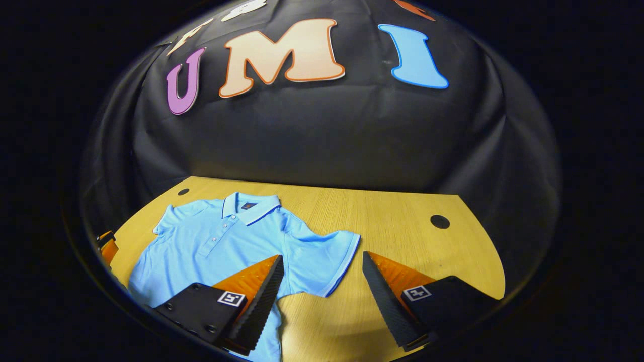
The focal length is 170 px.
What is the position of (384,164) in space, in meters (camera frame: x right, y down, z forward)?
(0.171, -0.067, 0.416)

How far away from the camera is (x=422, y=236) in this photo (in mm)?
274

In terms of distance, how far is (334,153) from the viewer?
42.3 cm

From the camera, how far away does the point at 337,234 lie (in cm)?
28.8

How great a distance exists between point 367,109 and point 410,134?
0.136 meters

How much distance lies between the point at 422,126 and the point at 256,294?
0.473 m

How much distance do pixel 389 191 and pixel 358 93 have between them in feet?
1.055

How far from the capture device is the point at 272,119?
389mm

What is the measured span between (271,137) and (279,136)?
2.7 centimetres

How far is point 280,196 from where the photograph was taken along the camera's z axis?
45.0 centimetres

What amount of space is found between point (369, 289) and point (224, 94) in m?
0.627

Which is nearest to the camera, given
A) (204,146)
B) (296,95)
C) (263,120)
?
(296,95)

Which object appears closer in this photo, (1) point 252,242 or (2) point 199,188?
(1) point 252,242

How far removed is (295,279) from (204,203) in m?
0.385

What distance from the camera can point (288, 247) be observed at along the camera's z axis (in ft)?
0.886

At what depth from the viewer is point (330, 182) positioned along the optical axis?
48.2cm

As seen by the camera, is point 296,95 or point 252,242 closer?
point 252,242

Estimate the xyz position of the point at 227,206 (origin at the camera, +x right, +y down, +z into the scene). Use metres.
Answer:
(-0.257, 0.066, 0.383)

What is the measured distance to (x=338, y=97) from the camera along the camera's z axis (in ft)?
1.098

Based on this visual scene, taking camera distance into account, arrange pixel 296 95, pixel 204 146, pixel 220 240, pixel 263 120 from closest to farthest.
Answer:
pixel 220 240 < pixel 296 95 < pixel 263 120 < pixel 204 146

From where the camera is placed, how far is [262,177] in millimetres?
511

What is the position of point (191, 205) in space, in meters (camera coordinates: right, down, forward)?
(-0.410, 0.071, 0.380)

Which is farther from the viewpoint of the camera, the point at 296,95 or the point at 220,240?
the point at 296,95
